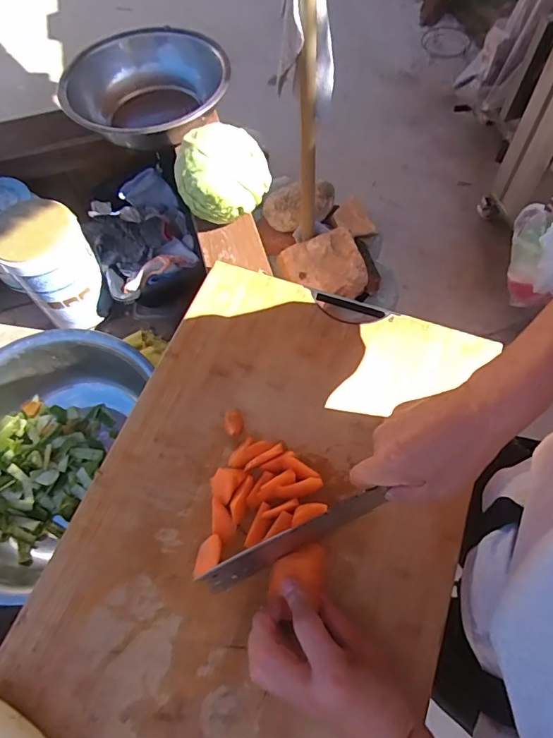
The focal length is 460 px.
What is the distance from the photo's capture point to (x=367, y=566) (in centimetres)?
42.3

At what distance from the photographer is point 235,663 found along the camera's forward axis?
0.39 metres

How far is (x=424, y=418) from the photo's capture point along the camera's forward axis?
337 millimetres

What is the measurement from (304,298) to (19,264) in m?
0.41

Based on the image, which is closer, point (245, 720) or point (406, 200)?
point (245, 720)

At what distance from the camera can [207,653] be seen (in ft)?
1.30

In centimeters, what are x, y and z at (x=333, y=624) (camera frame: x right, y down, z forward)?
(4.6, 20.8, 37.5)

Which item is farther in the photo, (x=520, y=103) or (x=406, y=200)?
(x=406, y=200)

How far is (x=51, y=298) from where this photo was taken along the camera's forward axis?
707mm

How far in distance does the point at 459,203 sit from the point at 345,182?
432 millimetres

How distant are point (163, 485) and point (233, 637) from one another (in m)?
0.15

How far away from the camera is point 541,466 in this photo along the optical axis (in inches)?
14.81

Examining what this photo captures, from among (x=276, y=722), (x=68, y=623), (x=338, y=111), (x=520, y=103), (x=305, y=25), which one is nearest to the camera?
(x=276, y=722)

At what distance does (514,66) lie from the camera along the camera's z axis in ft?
5.04

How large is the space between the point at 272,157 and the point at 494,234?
818 mm

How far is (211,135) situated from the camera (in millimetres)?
558

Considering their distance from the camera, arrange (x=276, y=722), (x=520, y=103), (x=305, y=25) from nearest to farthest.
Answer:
(x=276, y=722)
(x=305, y=25)
(x=520, y=103)

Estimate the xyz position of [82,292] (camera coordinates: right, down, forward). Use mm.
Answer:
(-307, -121, 727)

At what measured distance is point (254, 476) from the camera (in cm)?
45.2

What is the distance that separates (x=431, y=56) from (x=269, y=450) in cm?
227.0

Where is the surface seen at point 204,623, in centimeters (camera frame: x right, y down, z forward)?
(-6.4, 22.7, 40.9)

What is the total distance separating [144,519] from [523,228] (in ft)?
3.67
